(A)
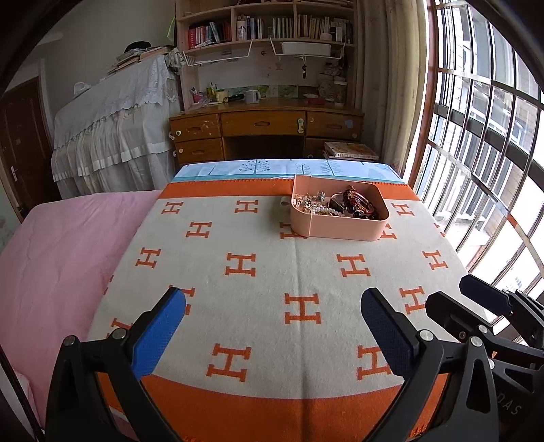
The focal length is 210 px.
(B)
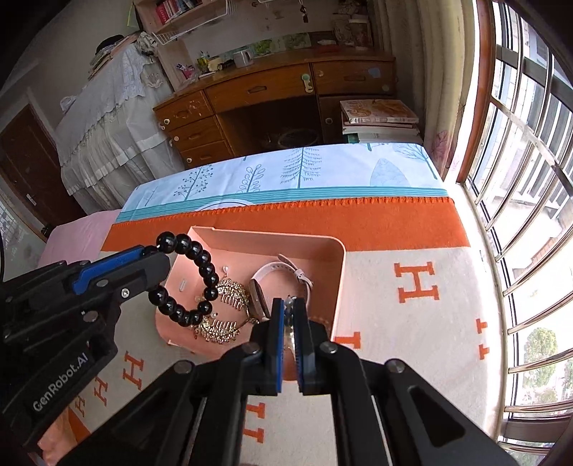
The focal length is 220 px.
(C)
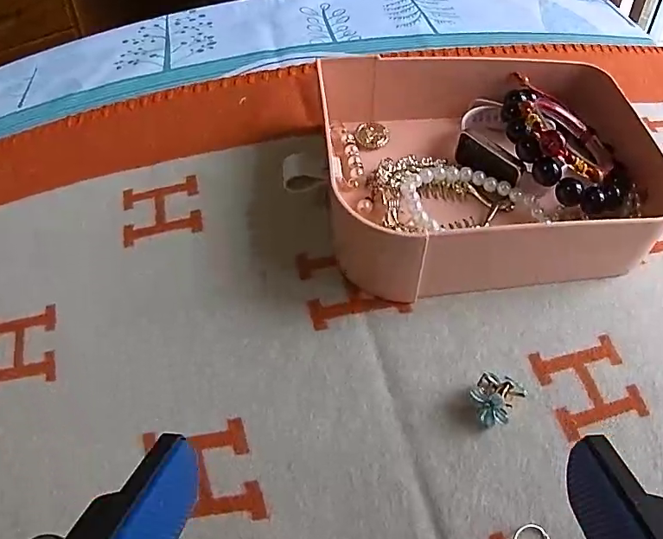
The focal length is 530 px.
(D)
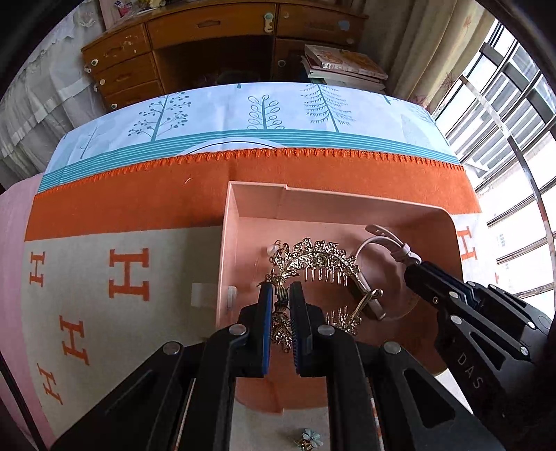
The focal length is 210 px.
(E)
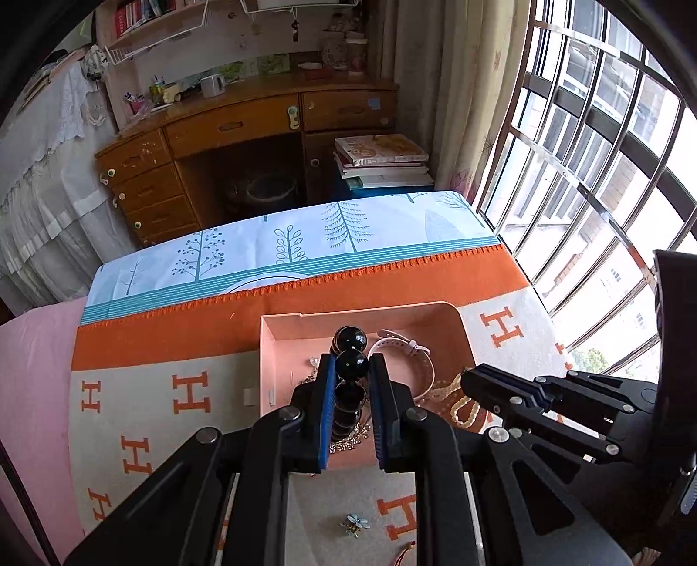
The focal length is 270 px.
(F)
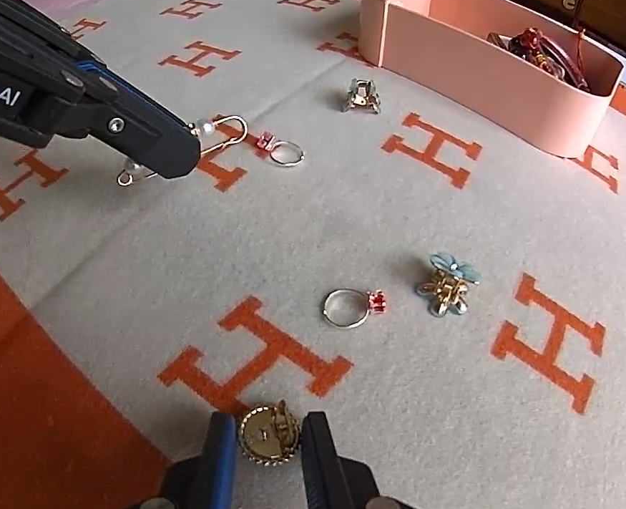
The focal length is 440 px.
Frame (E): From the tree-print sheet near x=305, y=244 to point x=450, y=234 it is 8.0 inches.
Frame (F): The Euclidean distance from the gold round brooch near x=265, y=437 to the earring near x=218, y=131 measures 6.3 inches.
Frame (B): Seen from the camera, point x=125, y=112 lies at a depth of 31.5 inches.
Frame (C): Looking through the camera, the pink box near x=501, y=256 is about 8.8 inches away.
